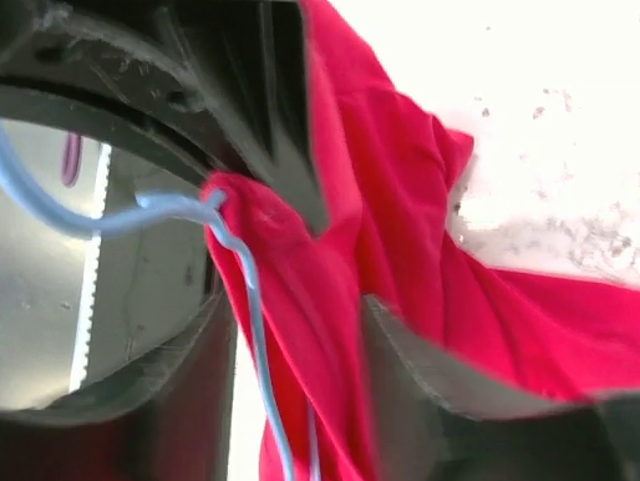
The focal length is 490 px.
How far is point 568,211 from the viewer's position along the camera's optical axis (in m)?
0.316

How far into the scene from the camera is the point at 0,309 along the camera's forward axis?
466mm

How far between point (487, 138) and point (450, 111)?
3.4 cm

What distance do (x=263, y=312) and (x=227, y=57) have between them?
0.266 feet

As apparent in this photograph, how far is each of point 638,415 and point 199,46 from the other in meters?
0.133

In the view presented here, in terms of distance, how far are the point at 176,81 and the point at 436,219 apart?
0.224m

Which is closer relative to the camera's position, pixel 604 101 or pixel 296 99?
pixel 296 99

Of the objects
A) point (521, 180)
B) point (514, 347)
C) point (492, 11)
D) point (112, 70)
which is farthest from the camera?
point (492, 11)

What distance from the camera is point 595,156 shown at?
1.038 ft

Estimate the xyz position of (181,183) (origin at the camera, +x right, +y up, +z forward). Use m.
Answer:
(-0.121, 0.049, 0.420)

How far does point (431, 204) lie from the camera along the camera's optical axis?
307 mm

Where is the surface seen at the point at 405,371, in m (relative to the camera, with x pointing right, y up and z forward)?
(0.015, -0.024, 0.089)

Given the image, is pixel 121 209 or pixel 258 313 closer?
pixel 258 313

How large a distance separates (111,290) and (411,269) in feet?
0.894

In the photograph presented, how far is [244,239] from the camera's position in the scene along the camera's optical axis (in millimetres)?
150

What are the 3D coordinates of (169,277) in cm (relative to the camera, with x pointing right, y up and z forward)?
(-12.7, -3.1, 40.8)

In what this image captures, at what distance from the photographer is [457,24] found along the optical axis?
0.363 m

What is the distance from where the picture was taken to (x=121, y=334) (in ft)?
1.351

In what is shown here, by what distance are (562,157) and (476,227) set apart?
7.0 centimetres

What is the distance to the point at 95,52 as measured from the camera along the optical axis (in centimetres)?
9.8

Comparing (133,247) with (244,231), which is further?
(133,247)

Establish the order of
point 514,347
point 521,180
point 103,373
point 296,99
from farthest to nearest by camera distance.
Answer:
point 103,373 → point 521,180 → point 514,347 → point 296,99

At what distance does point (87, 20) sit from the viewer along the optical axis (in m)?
0.092
